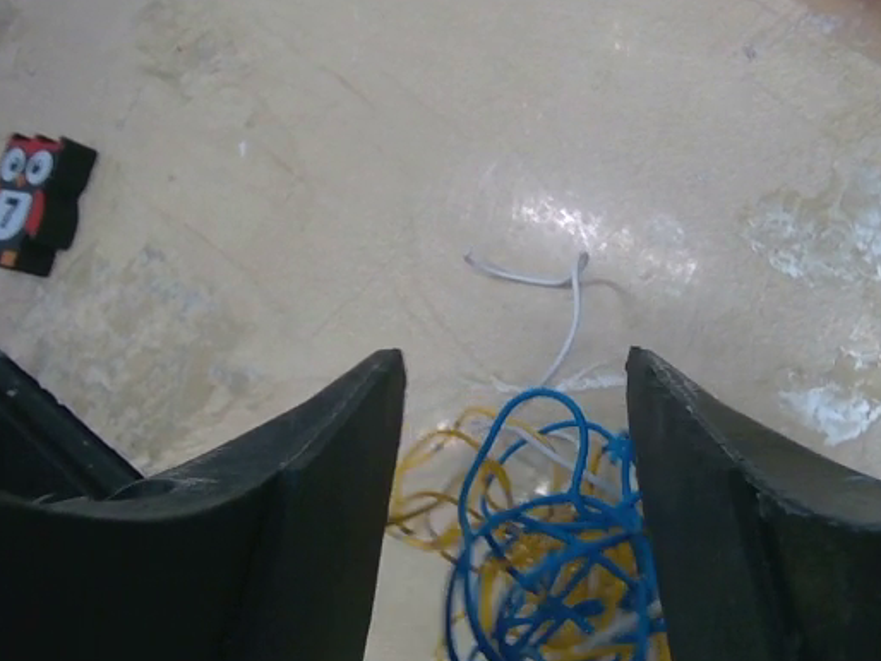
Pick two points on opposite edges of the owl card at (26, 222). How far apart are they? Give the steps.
Actual span ≈ 6.6 cm
Opposite edges: (14, 269), (49, 139)
Apparent span = √((49 - 14)² + (269 - 139)²) = 135 px
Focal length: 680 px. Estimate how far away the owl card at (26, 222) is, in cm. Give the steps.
Depth = focal length × actual span / apparent span = 680 × 6.6 / 135 = 33.2 cm
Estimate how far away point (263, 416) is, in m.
0.260
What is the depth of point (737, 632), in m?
0.076
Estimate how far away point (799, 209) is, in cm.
20.0
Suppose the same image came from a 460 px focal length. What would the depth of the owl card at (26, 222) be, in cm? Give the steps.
Depth = focal length × actual span / apparent span = 460 × 6.6 / 135 = 22.5 cm
